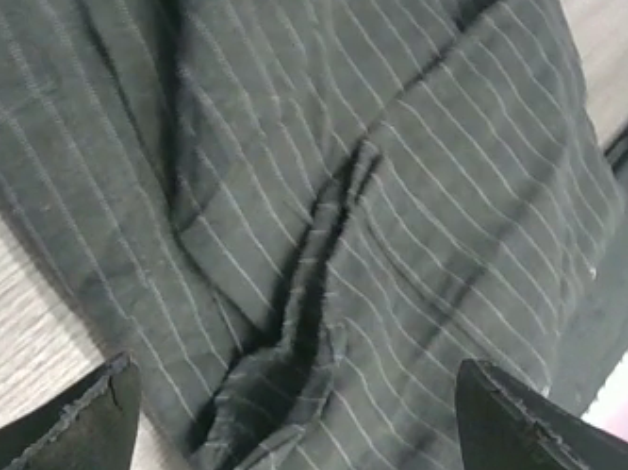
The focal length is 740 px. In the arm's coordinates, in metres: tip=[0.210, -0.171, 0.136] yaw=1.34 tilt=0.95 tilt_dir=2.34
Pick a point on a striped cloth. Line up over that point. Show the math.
Striped cloth: pixel (249, 63)
Going straight down, the gripper lands at: (102, 298)
Gap right in the image ≈ 0.048 m
Gap up in the image ≈ 0.075 m
Image right, in the arm's axes = (cos(yaw), sin(yaw)) = (cos(1.34), sin(1.34)) = (0.229, 0.973)
Image up, in the arm's axes = (-sin(yaw), cos(yaw)) = (-0.973, 0.229)
Move = gap right * image right + gap up * image up = 0.048 * (0.229, 0.973) + 0.075 * (-0.973, 0.229) = (-0.062, 0.064) m
New position = tip + move = (0.210, -0.171) + (-0.062, 0.064) = (0.148, -0.107) m
Distance to move = sqrt((-0.062)^2 + 0.064^2) = 0.089 m
Lined up before moving (within 0.02 m)? 0.089 >= 0.02, so no
